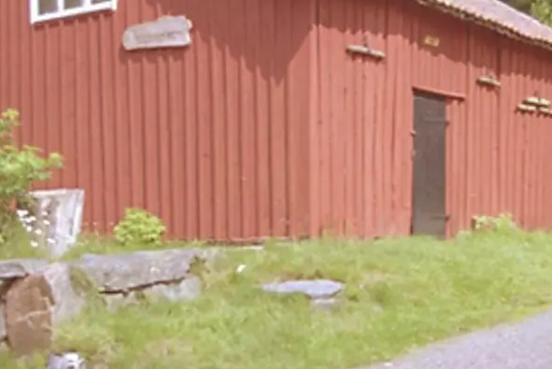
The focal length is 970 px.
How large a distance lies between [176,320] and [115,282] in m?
0.53

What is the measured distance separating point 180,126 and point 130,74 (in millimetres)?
802

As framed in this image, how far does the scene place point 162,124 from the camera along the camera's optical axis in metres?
9.02

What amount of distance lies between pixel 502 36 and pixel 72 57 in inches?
184

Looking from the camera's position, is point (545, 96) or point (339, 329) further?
point (545, 96)

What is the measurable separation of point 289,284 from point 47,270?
1600mm

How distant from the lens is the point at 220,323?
5.97 metres

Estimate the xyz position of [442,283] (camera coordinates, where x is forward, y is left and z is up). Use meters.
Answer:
(6.91, -1.18, -0.69)

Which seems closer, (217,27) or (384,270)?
(384,270)

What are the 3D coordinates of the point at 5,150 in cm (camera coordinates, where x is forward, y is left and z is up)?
(707, 198, 25)

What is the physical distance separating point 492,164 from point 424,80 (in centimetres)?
160

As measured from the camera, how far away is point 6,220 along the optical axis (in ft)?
22.2

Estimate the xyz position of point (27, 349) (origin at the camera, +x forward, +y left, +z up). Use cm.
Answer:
(582, 148, -98)

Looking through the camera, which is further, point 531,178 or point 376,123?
point 531,178

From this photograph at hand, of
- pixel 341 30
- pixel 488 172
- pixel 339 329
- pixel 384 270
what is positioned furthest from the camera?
pixel 488 172

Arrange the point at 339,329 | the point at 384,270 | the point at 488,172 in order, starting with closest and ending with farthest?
the point at 339,329 → the point at 384,270 → the point at 488,172

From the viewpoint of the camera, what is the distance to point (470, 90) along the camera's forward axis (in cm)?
1016

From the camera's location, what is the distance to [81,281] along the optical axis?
6.12 metres

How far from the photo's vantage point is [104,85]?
30.9 feet

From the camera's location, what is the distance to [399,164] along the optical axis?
909 centimetres

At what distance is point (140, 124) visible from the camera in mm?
9153

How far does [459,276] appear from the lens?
710 centimetres

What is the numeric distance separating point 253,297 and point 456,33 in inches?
182
